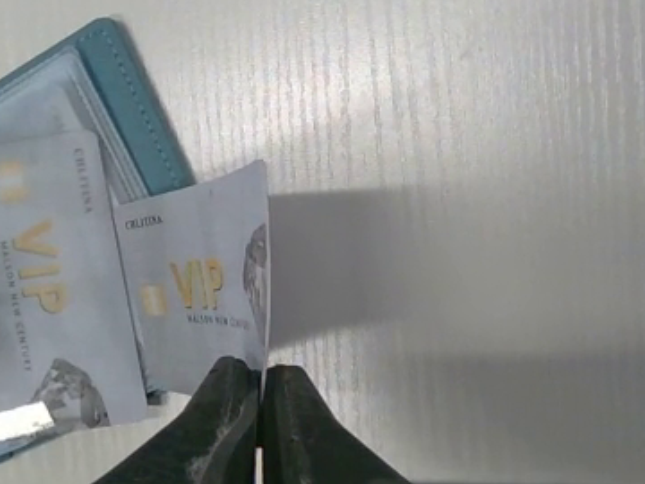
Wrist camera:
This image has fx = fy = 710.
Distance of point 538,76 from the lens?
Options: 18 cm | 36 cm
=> 18 cm
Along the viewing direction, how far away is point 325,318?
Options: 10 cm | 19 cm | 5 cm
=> 19 cm
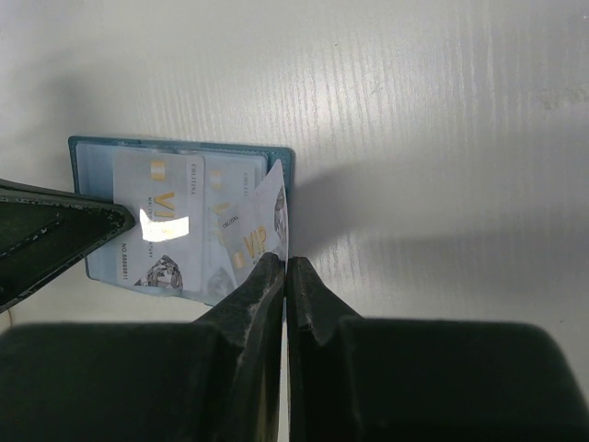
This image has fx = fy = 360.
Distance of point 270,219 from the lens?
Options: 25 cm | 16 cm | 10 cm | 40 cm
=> 16 cm
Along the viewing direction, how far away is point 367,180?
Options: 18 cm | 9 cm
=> 18 cm
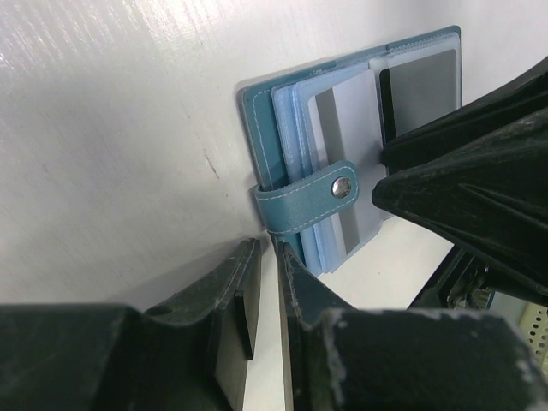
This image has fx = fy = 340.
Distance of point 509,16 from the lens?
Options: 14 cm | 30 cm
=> 30 cm
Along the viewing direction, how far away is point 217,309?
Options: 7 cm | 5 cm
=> 7 cm
